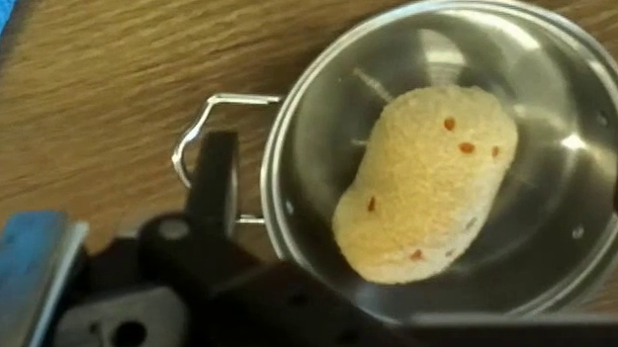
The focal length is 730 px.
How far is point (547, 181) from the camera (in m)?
0.209
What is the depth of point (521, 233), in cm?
21.4
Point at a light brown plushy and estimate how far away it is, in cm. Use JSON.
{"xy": [410, 214], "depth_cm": 19.2}
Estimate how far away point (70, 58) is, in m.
0.217
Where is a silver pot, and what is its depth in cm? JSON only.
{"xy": [481, 41], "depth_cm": 19.9}
